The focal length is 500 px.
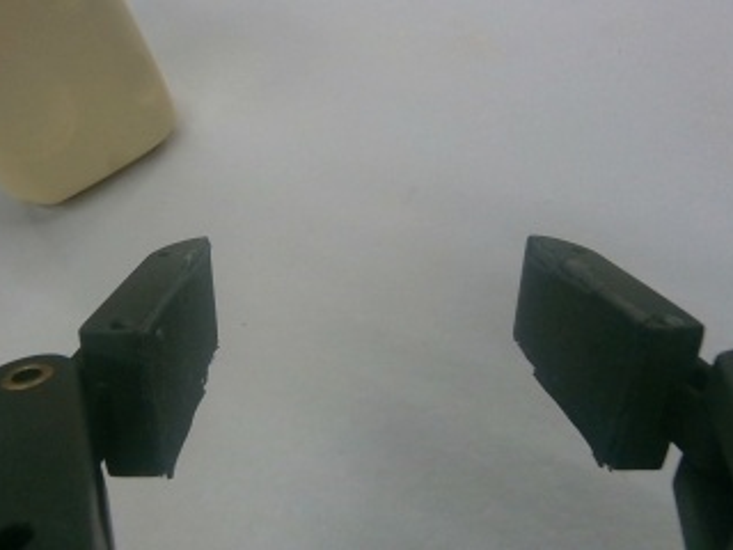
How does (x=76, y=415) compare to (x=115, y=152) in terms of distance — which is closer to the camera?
(x=76, y=415)

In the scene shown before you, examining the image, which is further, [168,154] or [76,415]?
[168,154]

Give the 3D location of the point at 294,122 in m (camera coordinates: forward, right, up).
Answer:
(0.227, -0.033, 0.070)

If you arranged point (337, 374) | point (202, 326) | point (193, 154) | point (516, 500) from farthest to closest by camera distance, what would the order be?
point (193, 154) → point (337, 374) → point (516, 500) → point (202, 326)

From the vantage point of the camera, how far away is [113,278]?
0.617 ft

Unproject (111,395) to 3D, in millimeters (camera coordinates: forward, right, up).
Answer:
(69, -37, -17)

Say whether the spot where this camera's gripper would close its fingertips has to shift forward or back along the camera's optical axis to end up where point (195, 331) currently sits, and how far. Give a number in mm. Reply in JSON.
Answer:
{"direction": "back", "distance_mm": 23}

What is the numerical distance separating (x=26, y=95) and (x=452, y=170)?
161 millimetres

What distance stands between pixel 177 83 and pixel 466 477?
0.747 feet

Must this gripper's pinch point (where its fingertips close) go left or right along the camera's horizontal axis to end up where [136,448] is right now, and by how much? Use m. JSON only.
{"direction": "left", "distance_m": 0.035}

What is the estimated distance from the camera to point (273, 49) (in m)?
0.258

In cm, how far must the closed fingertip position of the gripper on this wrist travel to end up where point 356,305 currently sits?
6.1

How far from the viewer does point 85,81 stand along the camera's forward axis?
0.178 m

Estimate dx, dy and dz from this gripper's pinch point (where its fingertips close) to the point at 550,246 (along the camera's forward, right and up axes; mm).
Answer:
(-14, 35, 14)

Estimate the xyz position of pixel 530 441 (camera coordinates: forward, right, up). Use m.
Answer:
(0.146, 0.047, -0.048)

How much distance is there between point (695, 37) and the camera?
0.232m

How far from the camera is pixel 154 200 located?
8.19 inches

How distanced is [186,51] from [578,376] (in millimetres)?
263

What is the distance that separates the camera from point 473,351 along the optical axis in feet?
0.531

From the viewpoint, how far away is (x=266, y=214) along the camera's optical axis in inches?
7.83

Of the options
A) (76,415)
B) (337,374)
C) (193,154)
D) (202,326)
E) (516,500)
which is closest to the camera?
(76,415)

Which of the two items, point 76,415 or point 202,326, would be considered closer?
point 76,415

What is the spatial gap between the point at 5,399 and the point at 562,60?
0.810 ft

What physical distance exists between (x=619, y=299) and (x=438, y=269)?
0.331ft

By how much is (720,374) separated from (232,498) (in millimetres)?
124

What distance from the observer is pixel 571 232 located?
18.4cm

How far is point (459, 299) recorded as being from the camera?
6.79 inches
